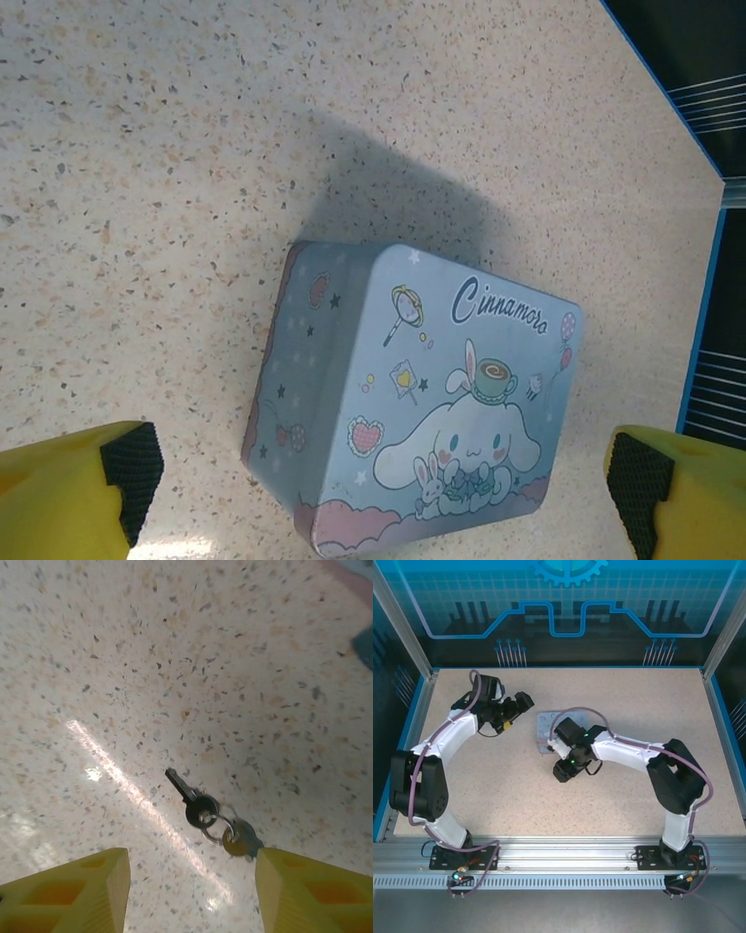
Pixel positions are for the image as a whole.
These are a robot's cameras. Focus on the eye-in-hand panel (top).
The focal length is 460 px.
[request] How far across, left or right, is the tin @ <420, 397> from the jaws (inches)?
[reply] Right: 0.7 inches.
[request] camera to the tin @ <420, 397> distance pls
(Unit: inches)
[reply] Roughly 7.8 inches.
